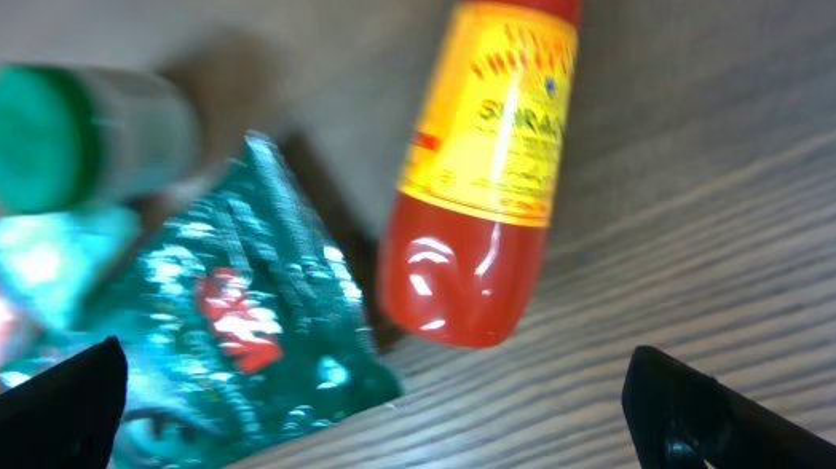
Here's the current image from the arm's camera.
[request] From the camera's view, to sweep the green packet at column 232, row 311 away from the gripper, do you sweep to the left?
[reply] yes
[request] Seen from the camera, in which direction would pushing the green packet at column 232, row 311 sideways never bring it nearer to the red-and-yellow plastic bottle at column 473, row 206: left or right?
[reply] left
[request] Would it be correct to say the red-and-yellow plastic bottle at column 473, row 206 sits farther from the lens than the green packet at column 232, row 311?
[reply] no
